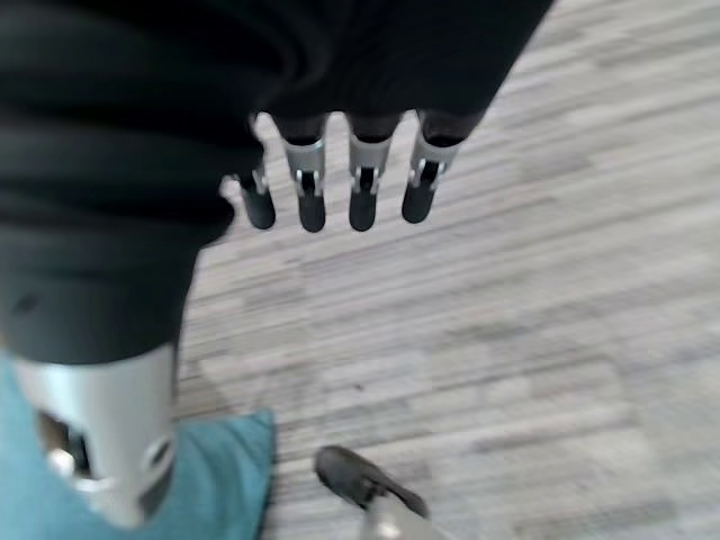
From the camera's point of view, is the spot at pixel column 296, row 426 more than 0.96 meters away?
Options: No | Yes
No
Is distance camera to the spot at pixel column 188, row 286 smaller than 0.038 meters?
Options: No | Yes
No
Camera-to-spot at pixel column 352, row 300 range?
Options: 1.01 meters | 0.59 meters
0.59 meters
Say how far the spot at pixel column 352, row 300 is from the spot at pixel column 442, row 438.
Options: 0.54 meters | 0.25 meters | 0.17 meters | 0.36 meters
0.25 meters
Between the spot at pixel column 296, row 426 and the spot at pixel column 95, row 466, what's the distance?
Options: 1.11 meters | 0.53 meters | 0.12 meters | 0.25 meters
0.53 meters
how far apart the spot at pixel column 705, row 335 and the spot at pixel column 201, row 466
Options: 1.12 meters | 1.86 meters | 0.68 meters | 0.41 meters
0.68 meters
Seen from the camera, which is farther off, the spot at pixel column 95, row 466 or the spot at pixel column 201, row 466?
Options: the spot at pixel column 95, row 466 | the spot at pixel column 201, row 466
the spot at pixel column 201, row 466
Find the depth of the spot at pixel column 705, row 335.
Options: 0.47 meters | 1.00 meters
0.47 meters
